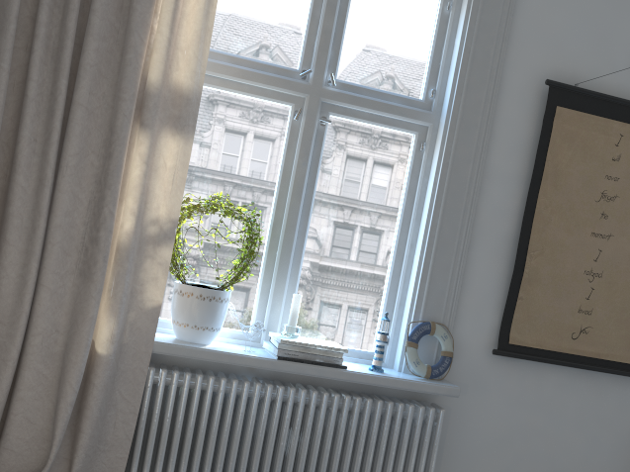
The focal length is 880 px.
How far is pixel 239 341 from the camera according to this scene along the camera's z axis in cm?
343

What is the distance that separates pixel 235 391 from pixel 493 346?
109 centimetres

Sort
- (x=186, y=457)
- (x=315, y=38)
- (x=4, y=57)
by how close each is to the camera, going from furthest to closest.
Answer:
1. (x=315, y=38)
2. (x=186, y=457)
3. (x=4, y=57)

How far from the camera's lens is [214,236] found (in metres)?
3.35

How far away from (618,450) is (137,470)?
6.64ft

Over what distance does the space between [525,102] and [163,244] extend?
158 cm

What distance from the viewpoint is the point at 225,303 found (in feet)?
10.7

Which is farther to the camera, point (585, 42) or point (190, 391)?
point (585, 42)

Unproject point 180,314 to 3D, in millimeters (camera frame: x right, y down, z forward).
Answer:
(-491, 287, 3223)

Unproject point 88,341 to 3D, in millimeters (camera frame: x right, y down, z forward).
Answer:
(-752, 353, 2940)

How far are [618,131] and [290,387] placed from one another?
1.72m

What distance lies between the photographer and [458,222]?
350 cm

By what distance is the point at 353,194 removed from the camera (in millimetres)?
3559

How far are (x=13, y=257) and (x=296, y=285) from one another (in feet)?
3.55

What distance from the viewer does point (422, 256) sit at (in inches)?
138

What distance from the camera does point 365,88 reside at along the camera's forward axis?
3534mm

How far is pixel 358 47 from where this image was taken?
3.55 m

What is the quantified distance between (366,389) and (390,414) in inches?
6.8

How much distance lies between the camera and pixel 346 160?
3.55 metres

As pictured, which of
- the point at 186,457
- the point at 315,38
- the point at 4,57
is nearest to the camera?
the point at 4,57

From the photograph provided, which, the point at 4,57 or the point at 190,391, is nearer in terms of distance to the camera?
the point at 4,57

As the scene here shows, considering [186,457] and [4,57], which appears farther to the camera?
[186,457]

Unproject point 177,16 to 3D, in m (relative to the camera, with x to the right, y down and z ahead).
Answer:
(-0.46, -0.74, 3.05)
